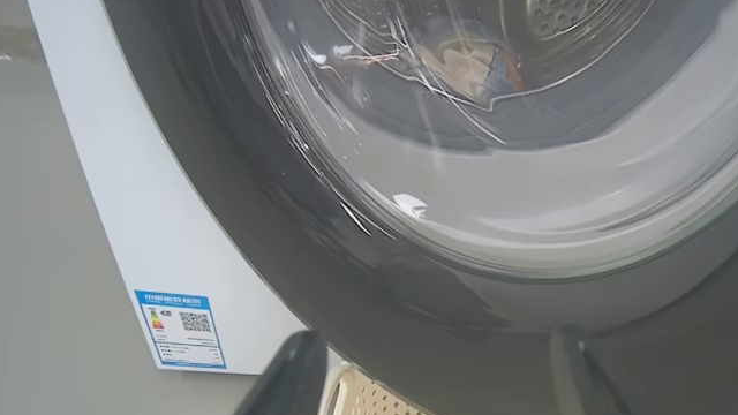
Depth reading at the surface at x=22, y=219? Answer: 80.0 cm, roughly.
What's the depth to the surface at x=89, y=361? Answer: 62.0 cm from the camera.
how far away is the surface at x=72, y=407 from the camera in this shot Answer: Its depth is about 57.5 cm.
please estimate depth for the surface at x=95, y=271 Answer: It's about 71.8 cm away.
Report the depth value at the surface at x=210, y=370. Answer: Maybe 58.6 cm.
